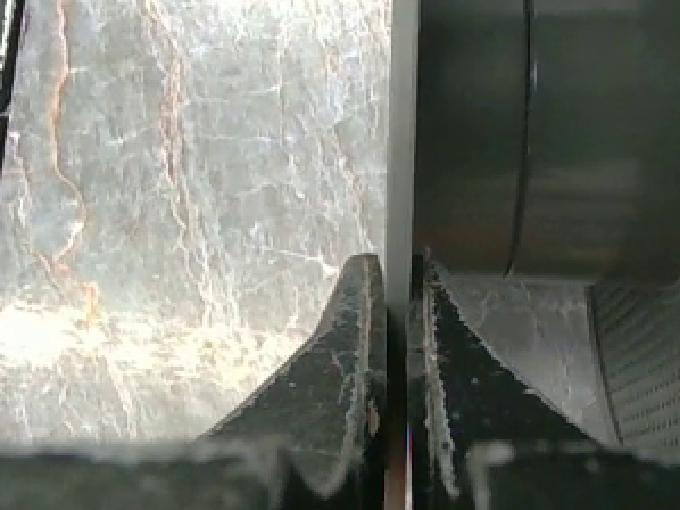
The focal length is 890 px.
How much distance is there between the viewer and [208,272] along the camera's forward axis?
32.5cm

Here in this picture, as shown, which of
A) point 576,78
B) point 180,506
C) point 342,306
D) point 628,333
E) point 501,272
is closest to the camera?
point 180,506

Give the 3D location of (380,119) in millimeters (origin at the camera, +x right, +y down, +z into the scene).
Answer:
(15, -48, 313)

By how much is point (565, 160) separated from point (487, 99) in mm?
20

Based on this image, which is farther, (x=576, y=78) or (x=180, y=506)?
(x=576, y=78)

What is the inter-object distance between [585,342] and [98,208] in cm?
18.0

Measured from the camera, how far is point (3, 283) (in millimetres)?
335

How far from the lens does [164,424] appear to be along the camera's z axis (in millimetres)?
330

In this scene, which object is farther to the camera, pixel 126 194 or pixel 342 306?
pixel 126 194

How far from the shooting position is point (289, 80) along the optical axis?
12.45 inches

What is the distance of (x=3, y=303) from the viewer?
0.34 metres

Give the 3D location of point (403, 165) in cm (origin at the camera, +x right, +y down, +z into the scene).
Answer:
(0.8, -1.2, 11.4)

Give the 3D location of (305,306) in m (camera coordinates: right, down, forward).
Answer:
(-0.011, 0.017, 0.321)

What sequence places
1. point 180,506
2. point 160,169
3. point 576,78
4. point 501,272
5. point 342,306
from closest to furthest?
point 180,506 < point 342,306 < point 576,78 < point 501,272 < point 160,169

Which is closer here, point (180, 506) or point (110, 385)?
point (180, 506)

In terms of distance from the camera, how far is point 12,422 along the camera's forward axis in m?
0.34

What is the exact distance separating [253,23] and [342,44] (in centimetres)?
3.3

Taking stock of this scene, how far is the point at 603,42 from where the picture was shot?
170 millimetres

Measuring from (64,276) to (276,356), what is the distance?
8.2 centimetres

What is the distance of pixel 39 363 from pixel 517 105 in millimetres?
227

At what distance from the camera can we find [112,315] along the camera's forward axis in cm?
33.0

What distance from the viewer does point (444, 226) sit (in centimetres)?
18.4
